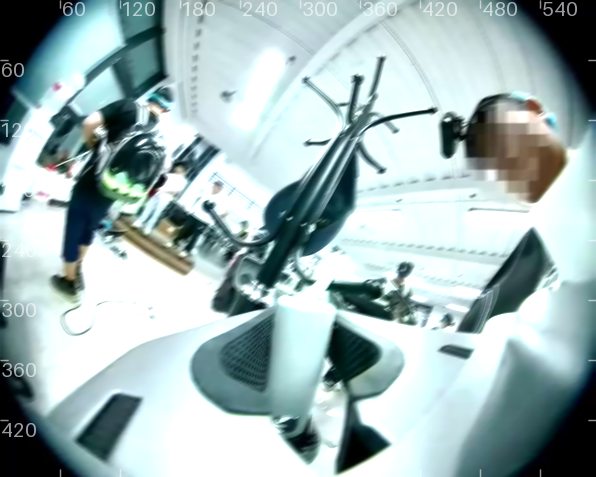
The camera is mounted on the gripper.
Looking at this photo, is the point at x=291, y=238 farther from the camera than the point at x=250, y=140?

No

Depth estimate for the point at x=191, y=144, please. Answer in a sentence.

It's roughly 11.4 ft from the lens.

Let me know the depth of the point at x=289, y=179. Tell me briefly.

Close to 10.4 ft.

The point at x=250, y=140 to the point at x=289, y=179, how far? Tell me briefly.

Somewhere around 4.0 ft.

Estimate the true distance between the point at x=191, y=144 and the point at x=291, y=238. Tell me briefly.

Straight line: 18.9 ft.

